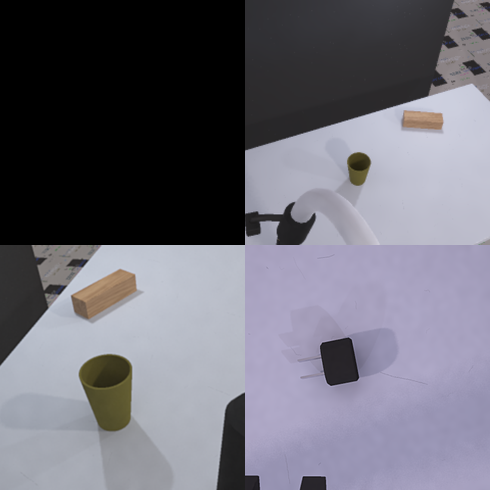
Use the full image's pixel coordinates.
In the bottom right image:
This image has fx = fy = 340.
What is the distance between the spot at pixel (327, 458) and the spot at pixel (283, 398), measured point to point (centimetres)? 5.6 cm
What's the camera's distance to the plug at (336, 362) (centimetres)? 23.6 cm
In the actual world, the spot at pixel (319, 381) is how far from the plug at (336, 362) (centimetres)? 3.2 cm
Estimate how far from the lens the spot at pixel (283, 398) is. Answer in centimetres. 25.9 cm
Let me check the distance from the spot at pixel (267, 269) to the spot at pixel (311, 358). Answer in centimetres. 8.6 cm
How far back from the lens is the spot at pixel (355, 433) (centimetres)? 25.6 cm
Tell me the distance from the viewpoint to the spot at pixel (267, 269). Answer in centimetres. 27.0 cm
